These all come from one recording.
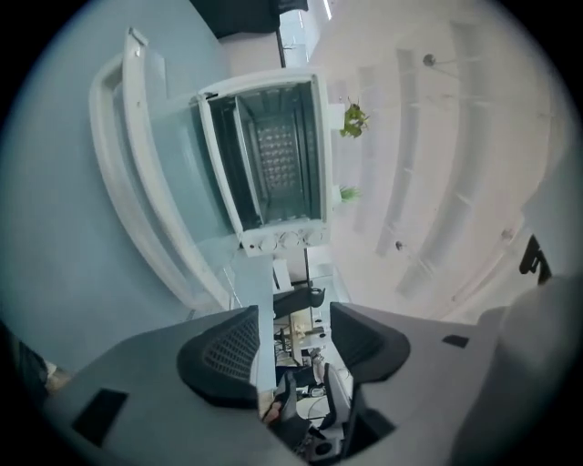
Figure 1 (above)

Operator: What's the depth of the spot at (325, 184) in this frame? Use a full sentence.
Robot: The range from the camera to the spot at (325, 184) is 296 mm.
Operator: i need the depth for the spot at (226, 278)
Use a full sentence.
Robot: The range from the camera to the spot at (226, 278) is 314 mm.
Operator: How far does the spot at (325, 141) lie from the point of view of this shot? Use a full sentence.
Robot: Looking through the camera, the spot at (325, 141) is about 246 mm away.
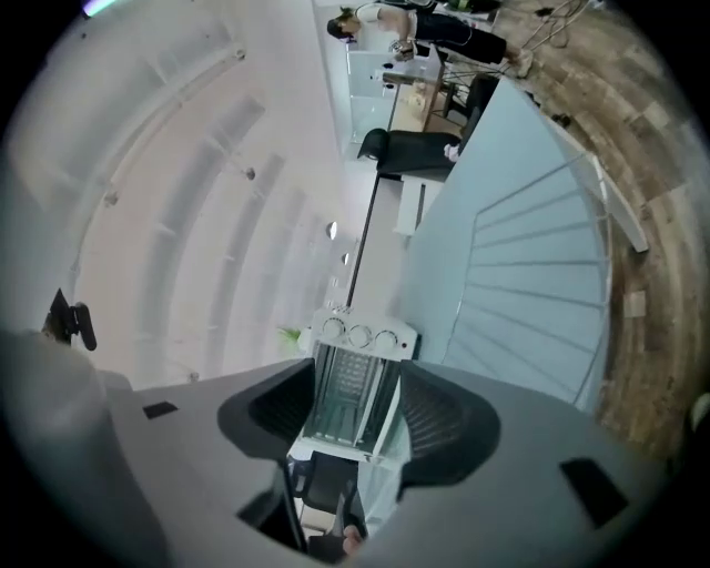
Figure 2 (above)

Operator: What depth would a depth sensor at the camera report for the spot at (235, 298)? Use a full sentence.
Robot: The estimated depth of the spot at (235, 298) from the camera is 2969 mm.
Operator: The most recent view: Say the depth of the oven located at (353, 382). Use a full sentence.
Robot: The camera depth at the oven located at (353, 382) is 607 mm.
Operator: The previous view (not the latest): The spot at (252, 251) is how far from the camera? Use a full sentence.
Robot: Seen from the camera, the spot at (252, 251) lies at a depth of 375 mm.
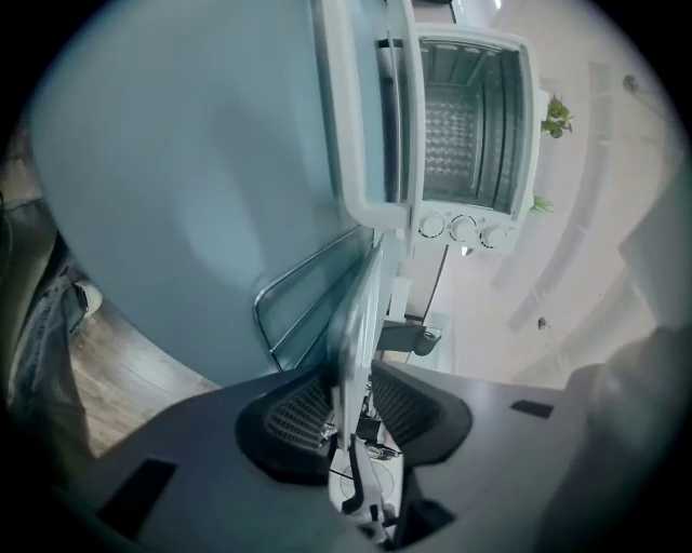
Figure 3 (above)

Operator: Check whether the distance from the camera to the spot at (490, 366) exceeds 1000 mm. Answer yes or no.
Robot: Yes.
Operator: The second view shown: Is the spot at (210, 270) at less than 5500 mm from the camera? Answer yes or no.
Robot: Yes.
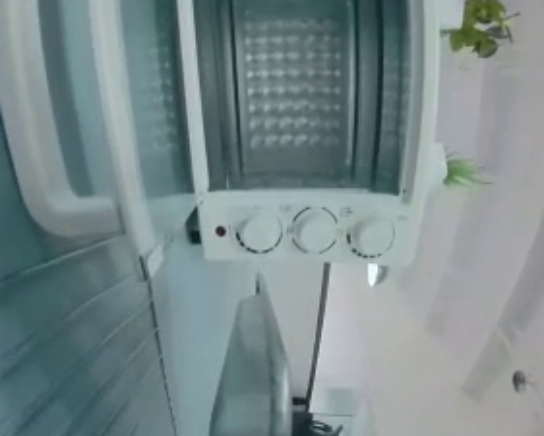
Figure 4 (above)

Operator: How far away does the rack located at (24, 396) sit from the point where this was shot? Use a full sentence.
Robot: The distance from the camera to the rack located at (24, 396) is 92 mm.
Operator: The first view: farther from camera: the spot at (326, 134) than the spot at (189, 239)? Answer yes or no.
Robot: Yes.
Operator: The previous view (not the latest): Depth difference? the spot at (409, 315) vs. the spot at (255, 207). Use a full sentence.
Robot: Along the viewing axis, the spot at (409, 315) lies beyond the spot at (255, 207) by 1116 mm.
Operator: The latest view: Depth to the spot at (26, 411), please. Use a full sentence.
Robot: The photo places the spot at (26, 411) at a depth of 89 mm.
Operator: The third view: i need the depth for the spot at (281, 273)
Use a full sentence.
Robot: Along the camera's viewing axis, the spot at (281, 273) is 84 mm out.
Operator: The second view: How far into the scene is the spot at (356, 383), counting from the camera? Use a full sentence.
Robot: The camera depth at the spot at (356, 383) is 606 mm.
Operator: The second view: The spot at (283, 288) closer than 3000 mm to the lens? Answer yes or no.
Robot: No.
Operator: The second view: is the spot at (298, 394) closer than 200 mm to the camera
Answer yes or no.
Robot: Yes.
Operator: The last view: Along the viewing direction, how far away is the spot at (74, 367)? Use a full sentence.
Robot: From where the picture was taken, the spot at (74, 367) is about 133 mm away.
